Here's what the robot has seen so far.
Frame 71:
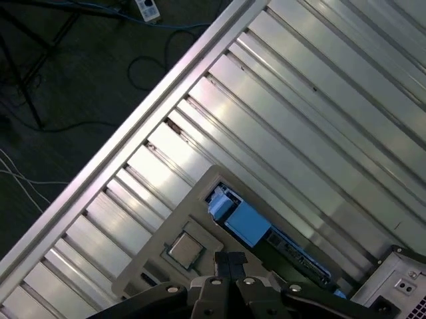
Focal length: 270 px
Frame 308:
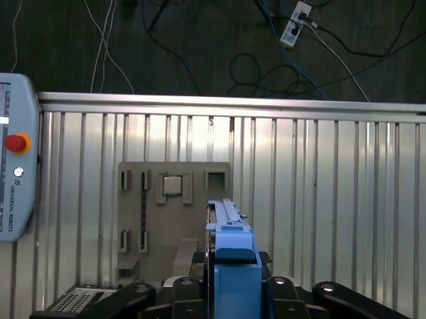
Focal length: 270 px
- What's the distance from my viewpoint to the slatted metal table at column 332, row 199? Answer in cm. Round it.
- Somewhere near 50 centimetres.
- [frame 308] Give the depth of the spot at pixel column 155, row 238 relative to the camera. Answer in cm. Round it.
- It's roughly 48 centimetres from the lens.
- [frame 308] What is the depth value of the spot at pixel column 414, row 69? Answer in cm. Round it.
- That's 137 centimetres.
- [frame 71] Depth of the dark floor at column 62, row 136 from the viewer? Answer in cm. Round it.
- Maybe 117 centimetres.
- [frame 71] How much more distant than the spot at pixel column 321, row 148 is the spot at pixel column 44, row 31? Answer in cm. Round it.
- It's 80 centimetres deeper.
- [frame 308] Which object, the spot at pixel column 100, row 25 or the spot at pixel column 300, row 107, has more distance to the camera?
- It's the spot at pixel column 100, row 25.
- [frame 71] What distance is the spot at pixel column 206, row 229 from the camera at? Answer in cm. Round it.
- Looks like 33 centimetres.
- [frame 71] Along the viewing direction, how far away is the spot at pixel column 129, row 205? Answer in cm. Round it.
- Roughly 34 centimetres from the viewpoint.
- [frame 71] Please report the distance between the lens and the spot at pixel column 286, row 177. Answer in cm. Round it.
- 34 centimetres or so.
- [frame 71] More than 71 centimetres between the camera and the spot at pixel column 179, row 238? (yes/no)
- No.
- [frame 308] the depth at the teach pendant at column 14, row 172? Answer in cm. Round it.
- It's roughly 46 centimetres from the lens.
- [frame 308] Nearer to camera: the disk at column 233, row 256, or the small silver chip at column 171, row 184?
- That would be the disk.
